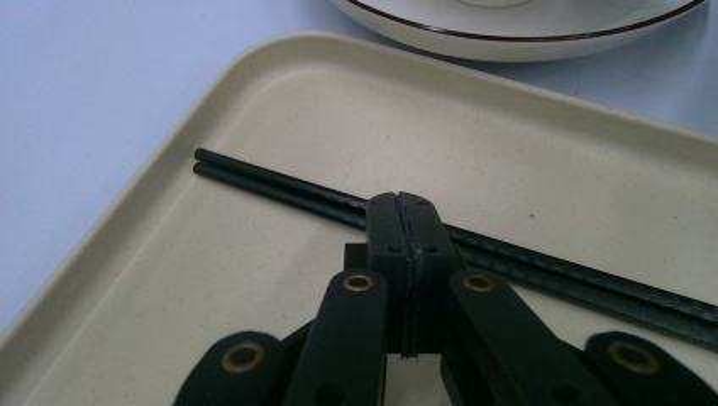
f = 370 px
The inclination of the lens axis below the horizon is 65 degrees.
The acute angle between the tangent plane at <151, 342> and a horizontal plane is 1 degree.
